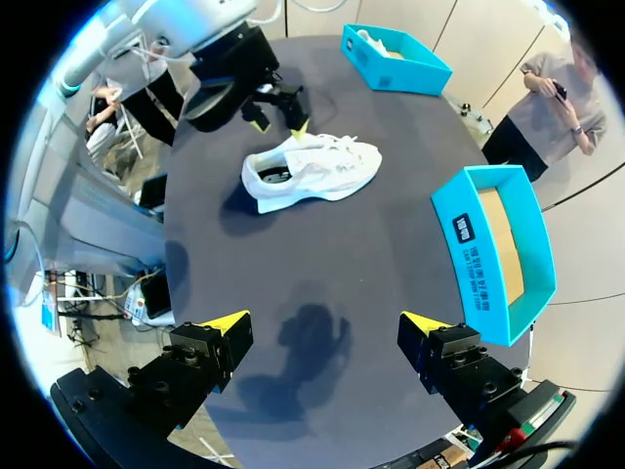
What depth would a depth sensor at the camera report for the shoe located at (313, 171) (centimeters)?
33.2 cm
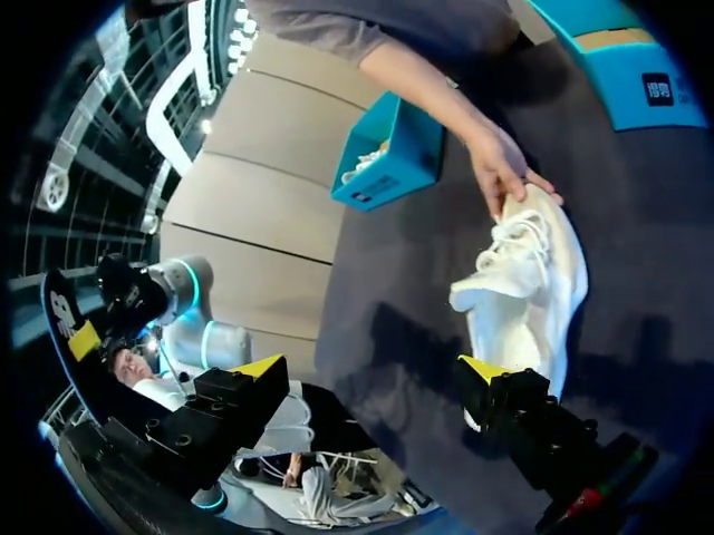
What depth would a depth sensor at the camera report for the point at (275, 260) (centimeters)?
159.2 cm
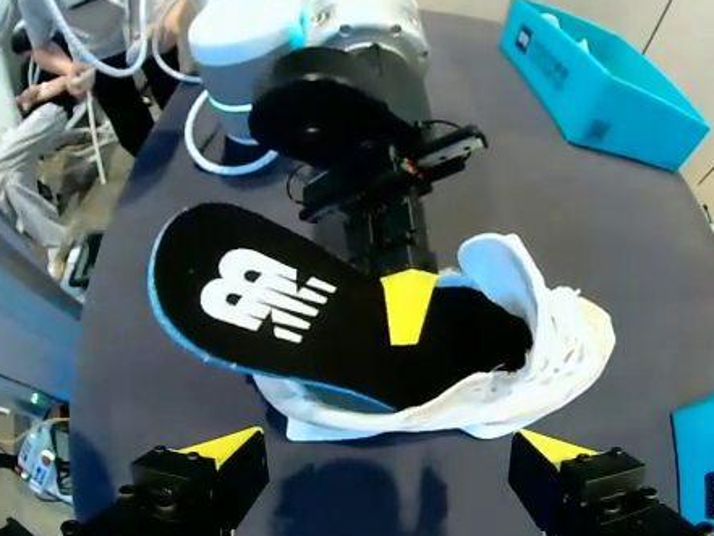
What depth would a depth sensor at the camera report for the point at (420, 203) (centimeters)?
18.5 cm
